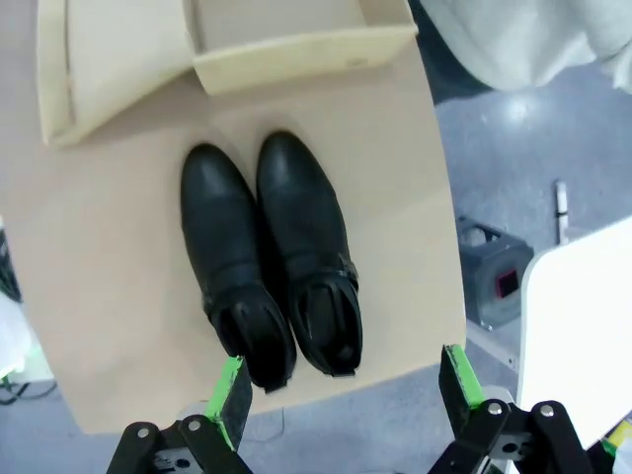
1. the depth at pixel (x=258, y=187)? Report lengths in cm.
36.8
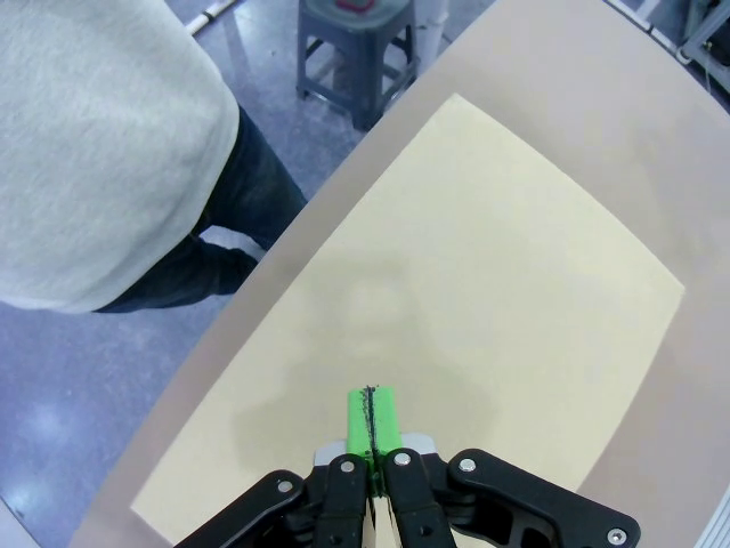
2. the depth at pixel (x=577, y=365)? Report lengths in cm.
22.0
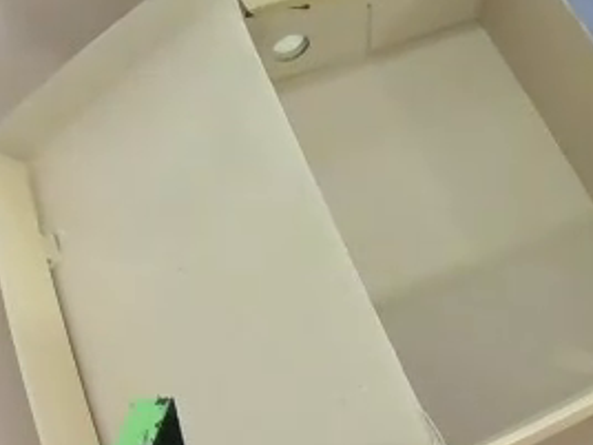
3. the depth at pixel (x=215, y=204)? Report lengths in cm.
47.3
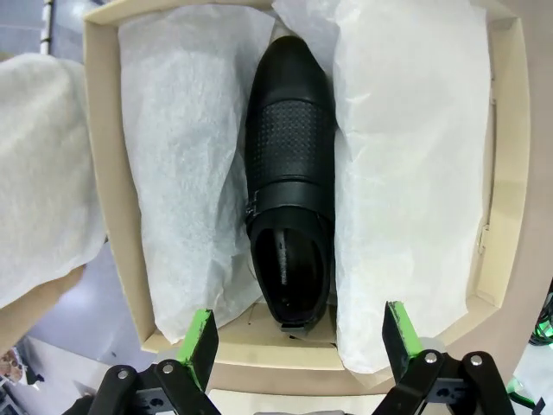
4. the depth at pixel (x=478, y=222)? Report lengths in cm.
29.5
